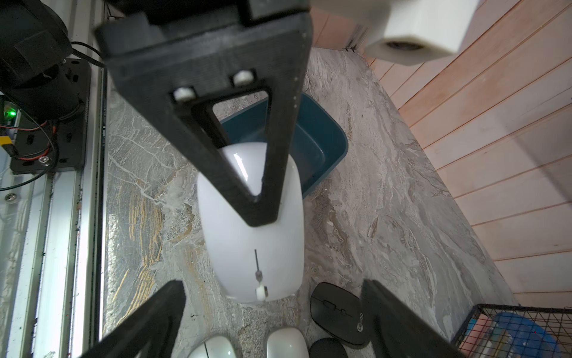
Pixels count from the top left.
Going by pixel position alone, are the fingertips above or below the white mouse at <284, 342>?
Above.
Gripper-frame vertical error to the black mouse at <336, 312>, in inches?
7.5 in down.
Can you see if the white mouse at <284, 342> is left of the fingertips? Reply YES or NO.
NO.
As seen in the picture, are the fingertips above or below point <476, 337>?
Above.
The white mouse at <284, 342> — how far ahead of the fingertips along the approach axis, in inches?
3.0 in.
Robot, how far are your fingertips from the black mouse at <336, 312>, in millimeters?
232 mm.
